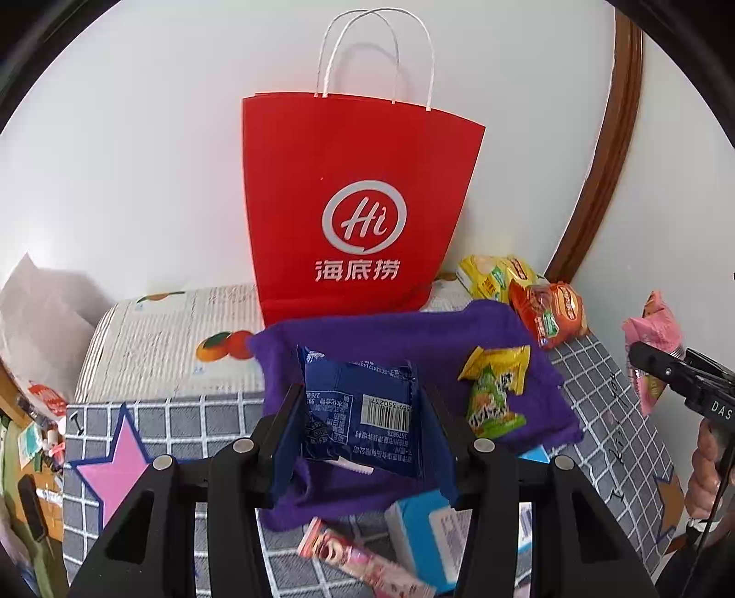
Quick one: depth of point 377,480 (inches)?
9.2 in
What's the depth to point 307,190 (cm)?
22.9 cm
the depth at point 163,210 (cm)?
28.5 cm
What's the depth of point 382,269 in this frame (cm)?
32.0 cm
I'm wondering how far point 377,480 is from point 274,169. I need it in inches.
11.5 in
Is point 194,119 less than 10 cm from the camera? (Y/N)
N
